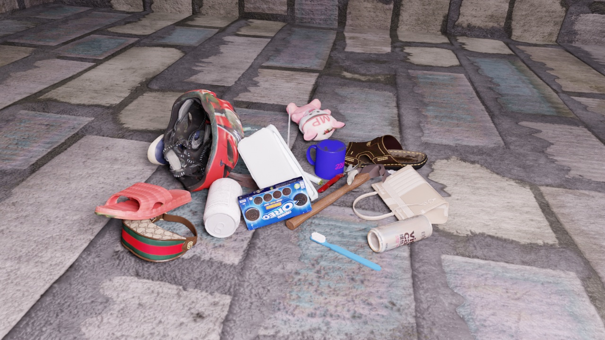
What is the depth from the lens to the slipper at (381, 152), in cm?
121.6
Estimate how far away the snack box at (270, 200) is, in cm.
95.4
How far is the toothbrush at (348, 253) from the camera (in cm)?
90.6
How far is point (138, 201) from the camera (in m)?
0.912
